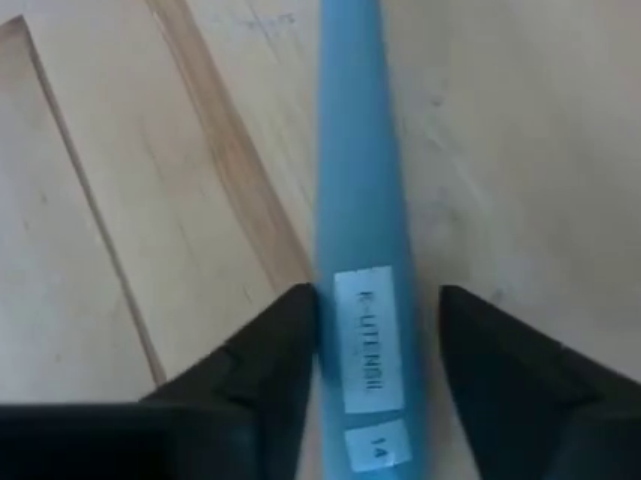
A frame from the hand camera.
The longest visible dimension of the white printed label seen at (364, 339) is 2.7 centimeters.
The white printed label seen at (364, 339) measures 1.2 centimeters across.
